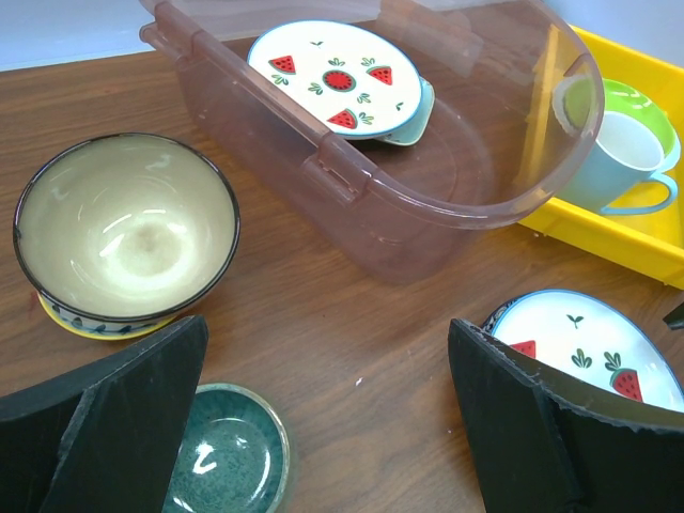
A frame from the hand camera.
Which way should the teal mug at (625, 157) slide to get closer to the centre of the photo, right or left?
Left.
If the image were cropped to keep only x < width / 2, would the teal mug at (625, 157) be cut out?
Yes.
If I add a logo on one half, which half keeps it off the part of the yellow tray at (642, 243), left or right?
Left.
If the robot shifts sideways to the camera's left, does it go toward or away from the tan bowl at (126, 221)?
Toward.
